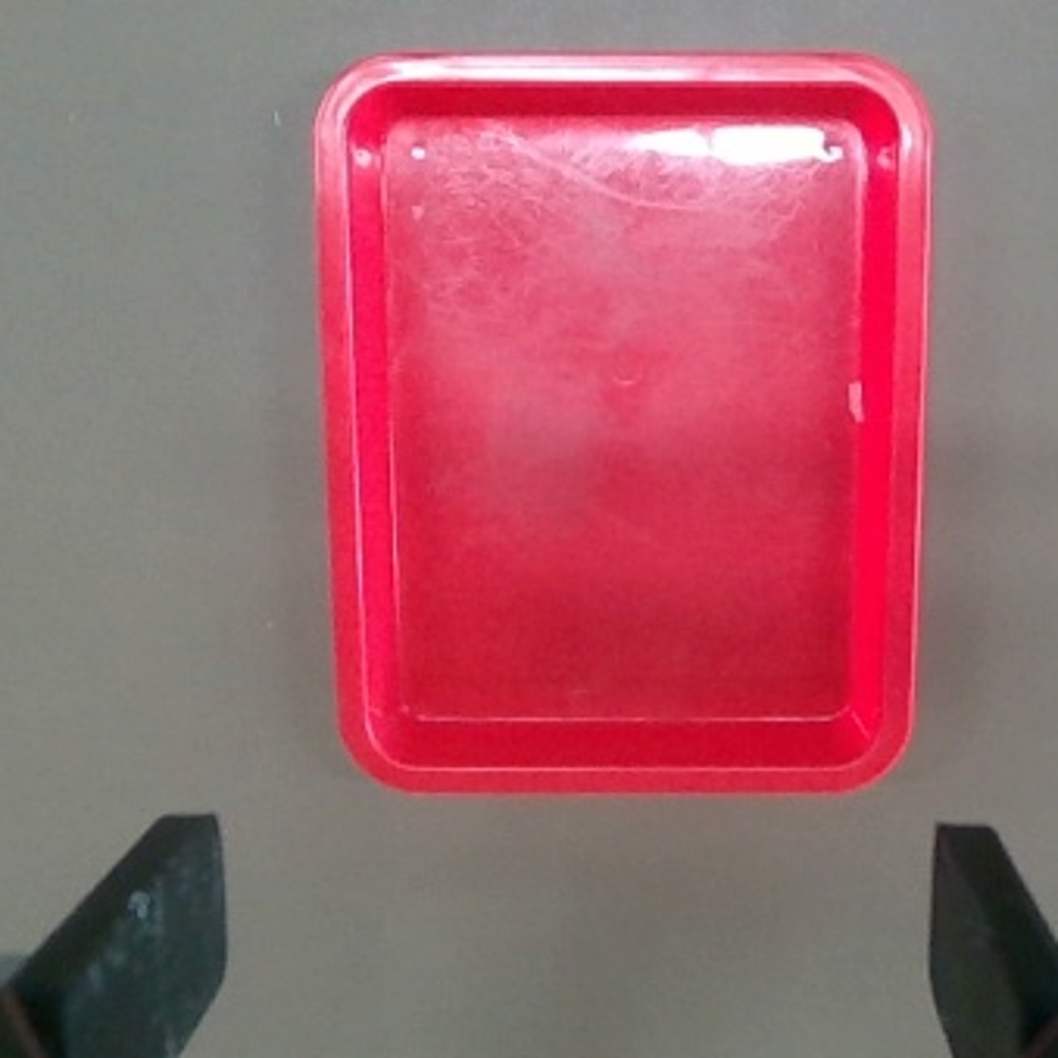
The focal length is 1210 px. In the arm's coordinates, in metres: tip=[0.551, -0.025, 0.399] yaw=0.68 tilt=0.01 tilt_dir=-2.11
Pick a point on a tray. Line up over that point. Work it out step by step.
Tray: at (622, 282)
Where the gripper would land: (643, 437)
Gap right in the picture ≈ -0.008 m
Gap up in the picture ≈ 0.071 m
Picture right, in the arm's axes = (cos(yaw), sin(yaw)) = (cos(0.68), sin(0.68)) = (0.778, 0.629)
Picture up, in the arm's axes = (-sin(yaw), cos(yaw)) = (-0.629, 0.778)
Move = gap right × picture right + gap up × picture up = -0.008 × (0.778, 0.629) + 0.071 × (-0.629, 0.778) = (-0.051, 0.050) m
New position = tip + move = (0.551, -0.025) + (-0.051, 0.050) = (0.500, 0.025) m
Length of the move = √((-0.051)² + 0.050²) = 0.071 m
Lined up before the move (within 0.02 m)? 0.071 ≥ 0.02, so no
